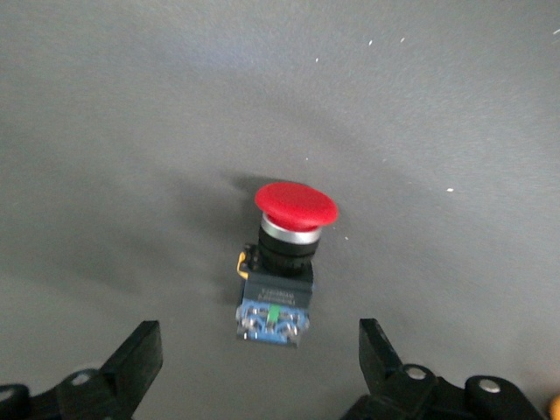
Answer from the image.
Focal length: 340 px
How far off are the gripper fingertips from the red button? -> Around 6.8 cm.
